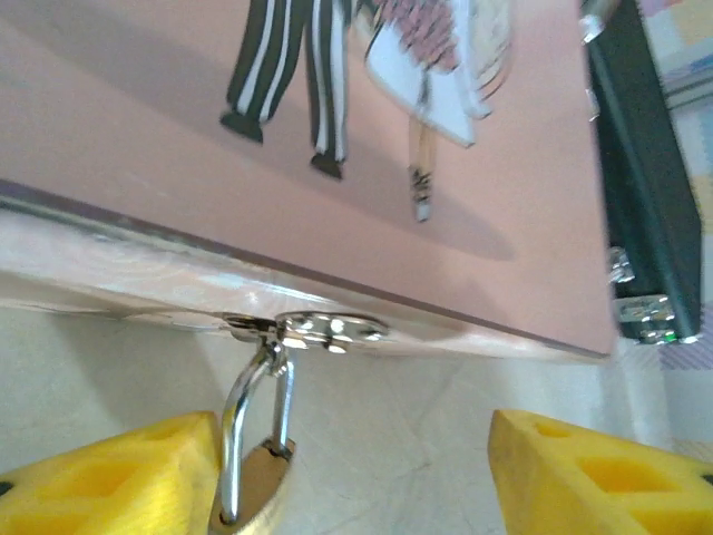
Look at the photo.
Q: Fingertips to the clasp at (323, 329), what's the distance?
A: 1.2 inches
Q: Give the along-axis distance from the fingertip plane to the padlock at (254, 482).
A: 0.3 inches
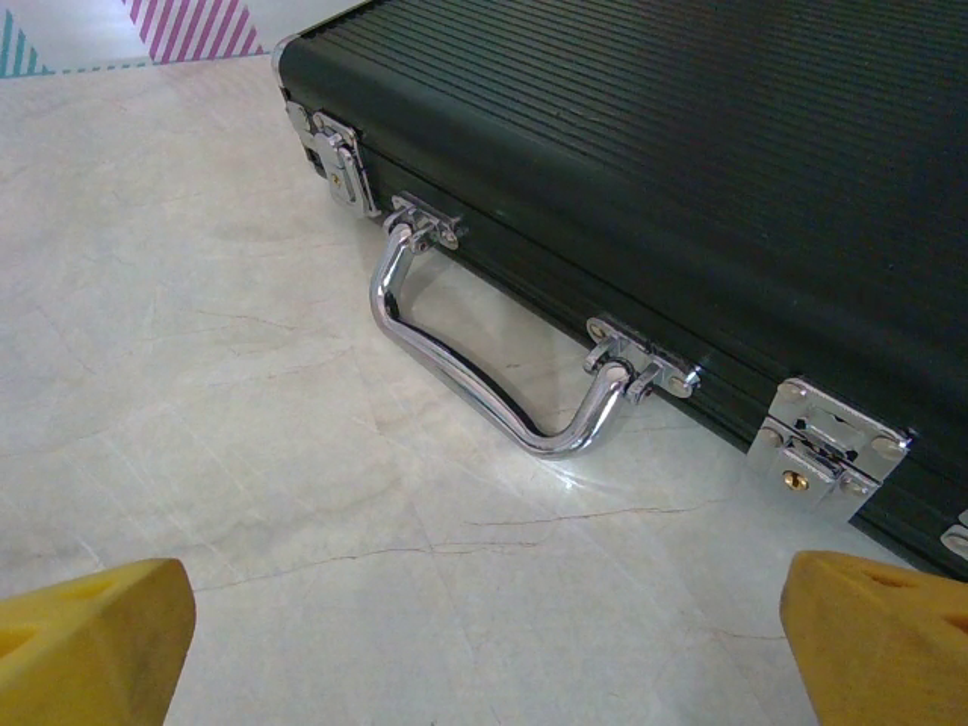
Q: Fingertips to the black case at (682, 165), what's the distance?
A: 4.7 inches
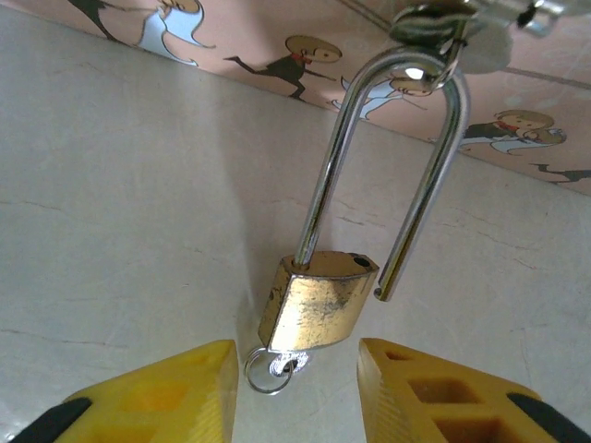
Q: Fingertips to the pink picture-printed tin box at (277, 37), what's the distance?
A: 3.1 inches
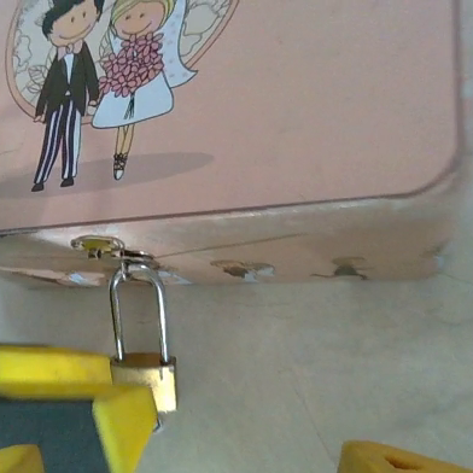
Q: Fingertips to the pink box at (284, 107), what's the distance?
A: 4.3 inches
